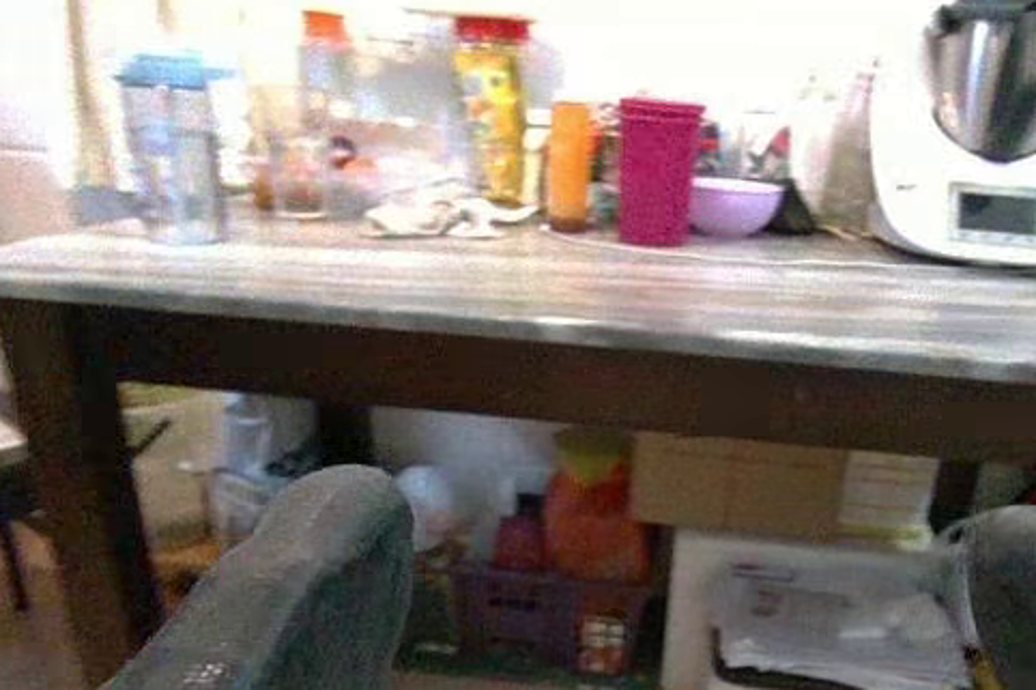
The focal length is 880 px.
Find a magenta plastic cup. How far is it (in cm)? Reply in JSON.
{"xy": [658, 132], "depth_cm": 93.7}
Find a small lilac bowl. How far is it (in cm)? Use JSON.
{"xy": [729, 207], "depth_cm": 106.4}
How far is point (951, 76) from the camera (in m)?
0.987
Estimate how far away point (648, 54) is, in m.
1.187
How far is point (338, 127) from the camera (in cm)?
102.0
